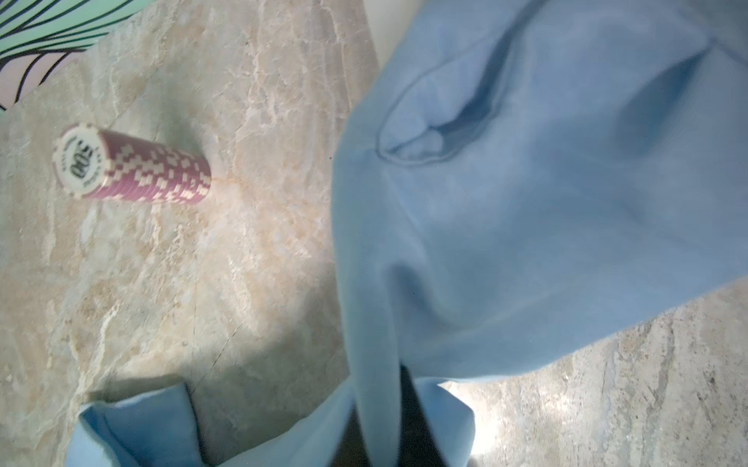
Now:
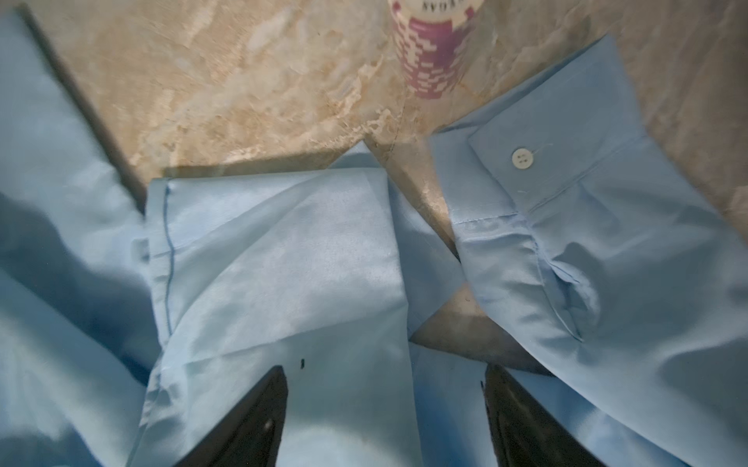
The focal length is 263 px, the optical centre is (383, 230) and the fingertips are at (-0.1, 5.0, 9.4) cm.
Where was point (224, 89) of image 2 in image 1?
[81, 278]
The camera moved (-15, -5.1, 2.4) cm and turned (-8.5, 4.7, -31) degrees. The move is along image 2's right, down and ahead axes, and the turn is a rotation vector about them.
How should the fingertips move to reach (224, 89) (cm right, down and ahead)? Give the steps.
In image 1: (81, 278)
Lens distortion: small
With the camera's turn undone = (81, 278) rotated by (8.5, -4.7, 31) degrees = (48, 53)
Parallax in x = 48 - 224 = -176 px
Pixels from centre = 48 - 383 = -335 px
Depth = (focal length * move right - pixels from centre * move ahead) / parallax = (263 * (-15) - (-335) * 2.4) / (-176) = (-3945 - (-804)) / (-176) = -3141 / (-176) = 17.8 cm
Right of the camera ≈ -10.9 cm
Down from the camera ≈ -9.0 cm
From the fingertips = (right, down, depth) - fingertips = (-10.9, -9.0, 17.8) - (-0.1, 5.0, 9.4) = (-10.8, -14.0, 8.4) cm
Between the fingers? no
